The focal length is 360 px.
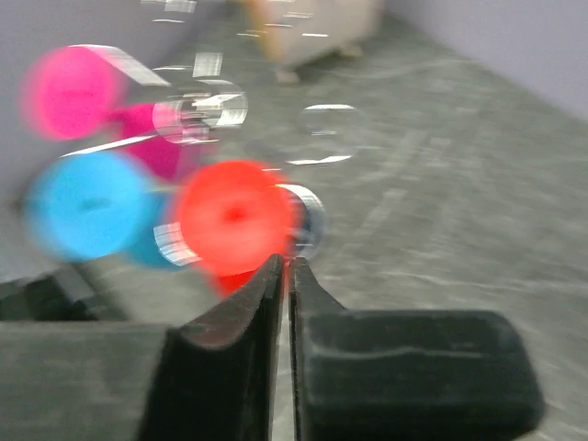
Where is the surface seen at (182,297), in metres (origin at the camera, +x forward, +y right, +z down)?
(0.558, -0.184, 0.123)

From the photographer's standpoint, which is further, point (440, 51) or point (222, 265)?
point (440, 51)

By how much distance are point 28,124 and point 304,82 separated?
482 millimetres

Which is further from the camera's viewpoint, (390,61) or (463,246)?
(390,61)

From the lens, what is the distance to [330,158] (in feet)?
1.961

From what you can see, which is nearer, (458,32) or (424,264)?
(424,264)

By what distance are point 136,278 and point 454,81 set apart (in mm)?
622

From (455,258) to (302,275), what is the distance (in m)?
0.464

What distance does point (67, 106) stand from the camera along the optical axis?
277mm

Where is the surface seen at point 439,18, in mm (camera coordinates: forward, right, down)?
(604, 234, -336)

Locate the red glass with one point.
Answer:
[235,216]

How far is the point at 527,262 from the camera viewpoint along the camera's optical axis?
509 millimetres

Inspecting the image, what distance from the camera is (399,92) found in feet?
2.032

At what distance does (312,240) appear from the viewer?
0.541 m

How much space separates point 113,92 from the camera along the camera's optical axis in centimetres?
27.4

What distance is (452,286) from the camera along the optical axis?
0.512m

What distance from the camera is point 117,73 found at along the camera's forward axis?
28.2 centimetres

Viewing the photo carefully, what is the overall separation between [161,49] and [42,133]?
272 mm
